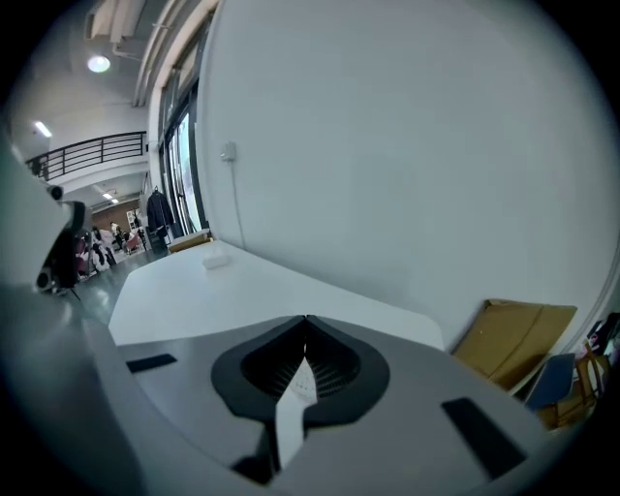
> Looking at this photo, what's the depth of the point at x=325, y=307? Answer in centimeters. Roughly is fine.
32 cm
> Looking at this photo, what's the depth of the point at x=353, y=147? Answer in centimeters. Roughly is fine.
34 cm
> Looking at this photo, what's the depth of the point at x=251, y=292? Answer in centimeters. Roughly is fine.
37 cm
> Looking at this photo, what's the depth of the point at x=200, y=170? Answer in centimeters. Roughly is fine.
74 cm
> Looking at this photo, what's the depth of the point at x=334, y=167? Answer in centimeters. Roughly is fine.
39 cm
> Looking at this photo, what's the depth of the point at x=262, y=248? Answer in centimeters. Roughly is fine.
68 cm
